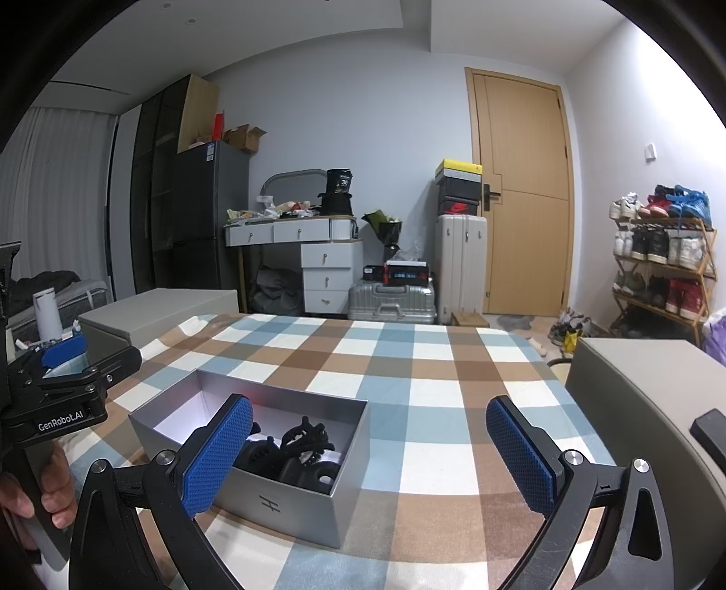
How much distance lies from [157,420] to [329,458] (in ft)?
0.526

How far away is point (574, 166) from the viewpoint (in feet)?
5.370

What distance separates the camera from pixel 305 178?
1.964 meters

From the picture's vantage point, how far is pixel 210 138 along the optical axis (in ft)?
5.873

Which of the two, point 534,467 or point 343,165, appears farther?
point 343,165

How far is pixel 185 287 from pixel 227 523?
234.3cm

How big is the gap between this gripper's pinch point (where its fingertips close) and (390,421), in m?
0.164

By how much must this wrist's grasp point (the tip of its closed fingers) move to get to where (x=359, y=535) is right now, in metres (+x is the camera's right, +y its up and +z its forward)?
(-0.009, -0.112, 0.017)

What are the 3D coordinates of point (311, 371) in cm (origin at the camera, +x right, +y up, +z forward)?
(-8.3, -7.8, 38.0)

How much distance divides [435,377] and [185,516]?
348 millimetres

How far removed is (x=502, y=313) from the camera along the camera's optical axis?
2.129 metres

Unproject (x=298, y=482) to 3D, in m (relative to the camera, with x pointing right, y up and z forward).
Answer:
(-0.048, -0.109, 0.155)

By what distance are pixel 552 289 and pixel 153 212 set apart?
358.7cm

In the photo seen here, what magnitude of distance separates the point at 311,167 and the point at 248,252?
2.784 feet

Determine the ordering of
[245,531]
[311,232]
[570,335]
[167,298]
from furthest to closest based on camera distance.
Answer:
1. [311,232]
2. [570,335]
3. [167,298]
4. [245,531]

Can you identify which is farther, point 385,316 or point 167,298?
point 385,316

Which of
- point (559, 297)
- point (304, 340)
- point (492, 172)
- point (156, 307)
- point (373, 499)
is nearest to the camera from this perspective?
point (373, 499)

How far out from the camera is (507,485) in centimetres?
17.8

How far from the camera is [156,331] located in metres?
0.441

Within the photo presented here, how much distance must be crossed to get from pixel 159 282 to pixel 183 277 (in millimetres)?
415

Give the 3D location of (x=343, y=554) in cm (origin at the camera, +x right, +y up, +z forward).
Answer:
(-1.8, -15.3, 13.0)

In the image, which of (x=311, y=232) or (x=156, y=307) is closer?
(x=156, y=307)

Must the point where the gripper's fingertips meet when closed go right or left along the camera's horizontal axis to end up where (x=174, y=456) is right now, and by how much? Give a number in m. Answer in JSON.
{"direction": "left", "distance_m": 0.060}

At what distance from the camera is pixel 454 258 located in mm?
1566

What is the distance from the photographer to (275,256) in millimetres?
2208

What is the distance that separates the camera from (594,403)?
27.6cm

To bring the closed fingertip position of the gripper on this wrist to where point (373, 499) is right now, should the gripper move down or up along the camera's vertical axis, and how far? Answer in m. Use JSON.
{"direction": "down", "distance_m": 0.102}
